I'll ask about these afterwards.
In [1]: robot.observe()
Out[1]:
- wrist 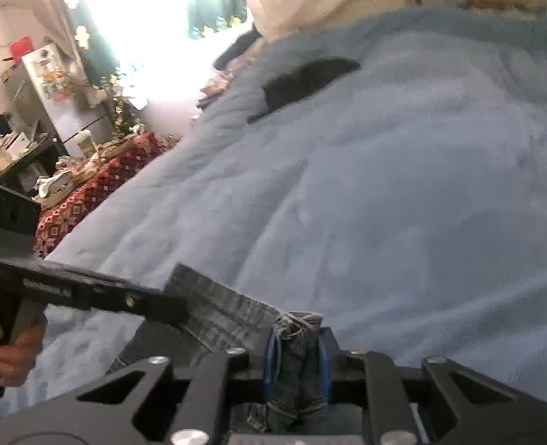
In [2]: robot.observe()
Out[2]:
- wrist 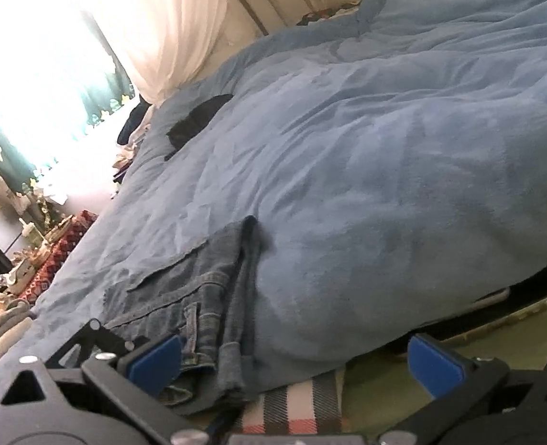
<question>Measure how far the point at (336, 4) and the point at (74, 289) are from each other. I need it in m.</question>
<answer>1.884 meters</answer>
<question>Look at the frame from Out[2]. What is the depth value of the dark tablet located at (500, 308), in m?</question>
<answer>0.236 meters</answer>
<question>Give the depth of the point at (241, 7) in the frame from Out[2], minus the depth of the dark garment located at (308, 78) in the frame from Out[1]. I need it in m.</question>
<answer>0.677 meters</answer>
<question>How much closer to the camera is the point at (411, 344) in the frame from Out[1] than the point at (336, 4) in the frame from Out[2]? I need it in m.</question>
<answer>1.534 meters</answer>
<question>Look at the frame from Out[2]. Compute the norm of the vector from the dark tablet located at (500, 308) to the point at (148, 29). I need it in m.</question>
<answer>2.256 meters</answer>
